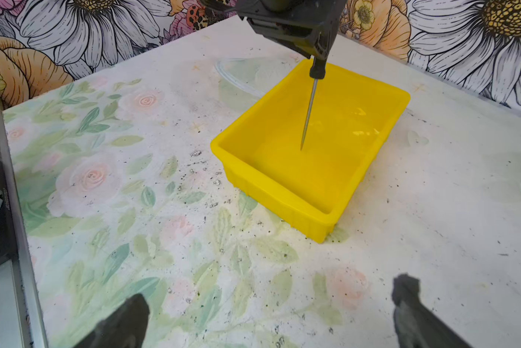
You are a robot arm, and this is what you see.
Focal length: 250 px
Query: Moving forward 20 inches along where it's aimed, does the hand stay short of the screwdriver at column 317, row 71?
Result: No.
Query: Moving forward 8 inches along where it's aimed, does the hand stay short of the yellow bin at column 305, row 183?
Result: Yes.
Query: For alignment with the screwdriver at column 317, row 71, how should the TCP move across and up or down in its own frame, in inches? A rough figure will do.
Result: 2 to the right, then 2 up
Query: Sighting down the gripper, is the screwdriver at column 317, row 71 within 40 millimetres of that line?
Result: No.
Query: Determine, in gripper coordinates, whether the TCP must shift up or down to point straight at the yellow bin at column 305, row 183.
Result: down
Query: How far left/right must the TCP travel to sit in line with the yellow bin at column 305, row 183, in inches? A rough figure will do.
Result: 2 to the right
